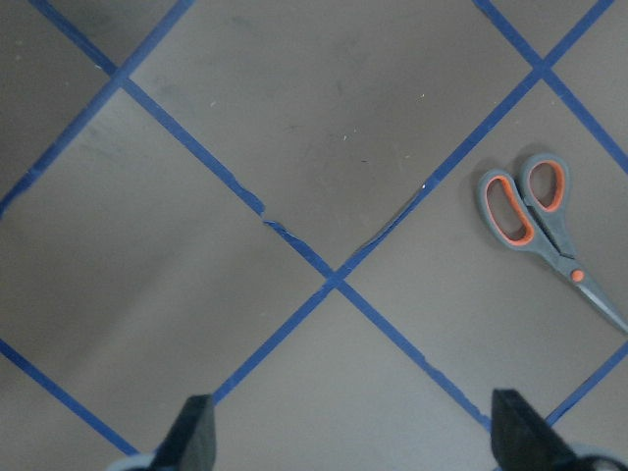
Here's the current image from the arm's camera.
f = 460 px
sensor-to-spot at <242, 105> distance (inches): 14.3
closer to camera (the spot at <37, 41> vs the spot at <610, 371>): spot at <37, 41>
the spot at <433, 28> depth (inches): 14.2
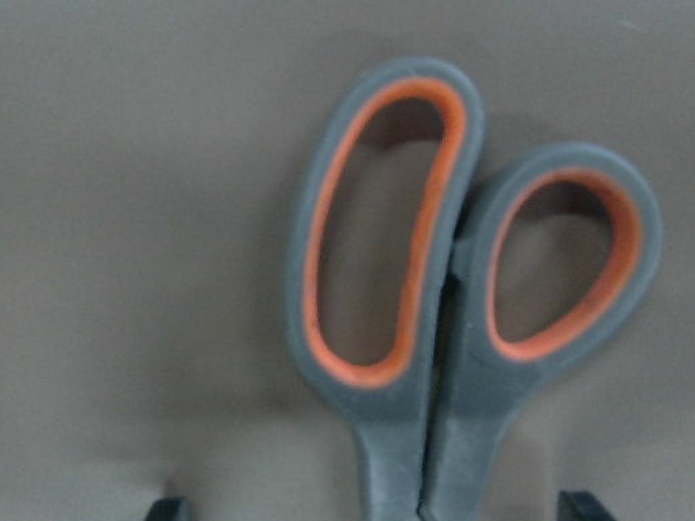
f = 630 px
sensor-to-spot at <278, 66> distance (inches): 5.4
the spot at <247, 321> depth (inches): 5.5
